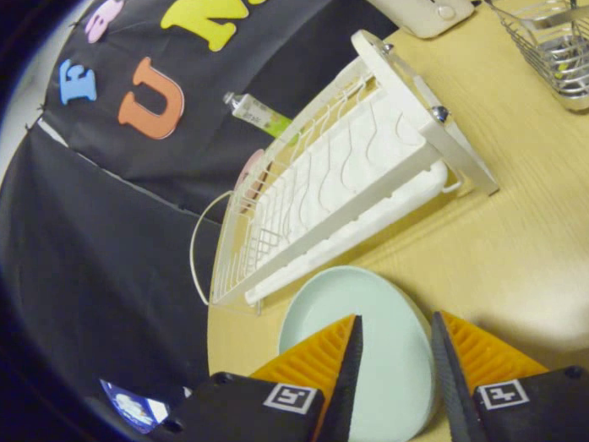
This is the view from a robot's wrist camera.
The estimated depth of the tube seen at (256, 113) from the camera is 21.0 inches.
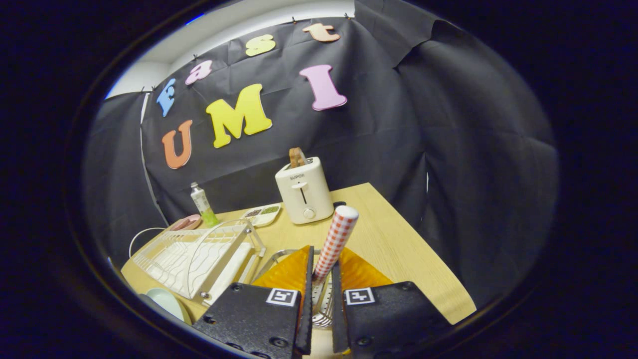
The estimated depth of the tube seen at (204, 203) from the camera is 18.9 inches.
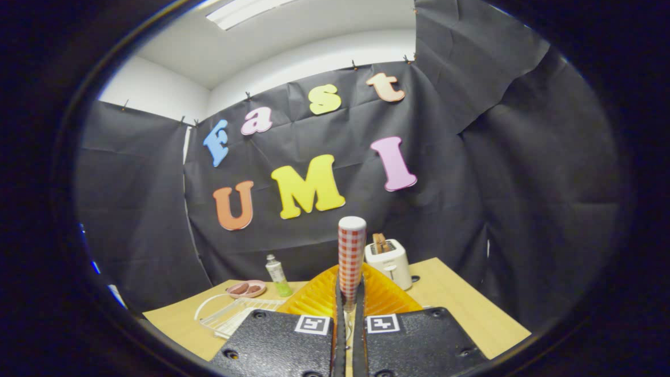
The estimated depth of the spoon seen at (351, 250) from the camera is 3.4 inches.
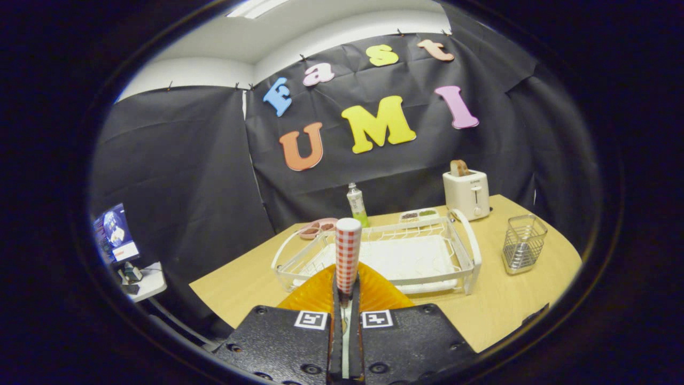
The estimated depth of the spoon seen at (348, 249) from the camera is 3.5 inches.
